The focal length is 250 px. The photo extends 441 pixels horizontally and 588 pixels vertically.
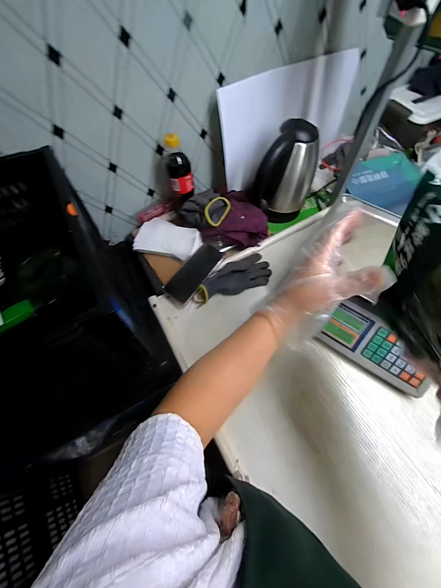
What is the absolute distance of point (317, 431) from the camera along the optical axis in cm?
48.3

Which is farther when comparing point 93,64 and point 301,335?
point 93,64

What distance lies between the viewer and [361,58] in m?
0.635

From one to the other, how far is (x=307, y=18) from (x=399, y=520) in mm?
979

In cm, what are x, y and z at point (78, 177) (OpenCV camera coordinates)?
(-30.6, -25.6, 54.2)

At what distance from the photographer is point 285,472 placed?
46.2 cm

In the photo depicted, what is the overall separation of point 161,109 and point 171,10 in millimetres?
149

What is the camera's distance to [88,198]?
591mm

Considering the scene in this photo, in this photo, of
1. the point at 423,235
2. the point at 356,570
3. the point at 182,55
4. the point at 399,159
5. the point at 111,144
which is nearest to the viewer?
the point at 423,235

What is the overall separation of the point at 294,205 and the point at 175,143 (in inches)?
13.74

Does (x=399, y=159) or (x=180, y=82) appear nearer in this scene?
(x=180, y=82)

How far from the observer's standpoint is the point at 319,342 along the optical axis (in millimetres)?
532

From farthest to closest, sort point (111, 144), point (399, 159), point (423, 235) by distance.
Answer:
point (399, 159), point (111, 144), point (423, 235)

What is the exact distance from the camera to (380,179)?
28.18 inches

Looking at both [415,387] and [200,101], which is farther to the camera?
[200,101]

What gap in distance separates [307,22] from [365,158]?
1.434 feet

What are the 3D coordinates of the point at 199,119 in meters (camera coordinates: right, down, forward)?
(-0.048, -0.410, 0.556)

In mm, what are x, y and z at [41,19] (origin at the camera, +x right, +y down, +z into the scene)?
(-254, -393, 344)

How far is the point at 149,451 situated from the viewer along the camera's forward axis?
0.772 feet

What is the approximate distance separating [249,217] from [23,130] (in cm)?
46.4

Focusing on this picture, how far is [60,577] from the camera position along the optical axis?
14.0 cm

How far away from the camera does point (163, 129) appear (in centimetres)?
54.3

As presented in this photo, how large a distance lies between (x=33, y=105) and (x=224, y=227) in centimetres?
41.1
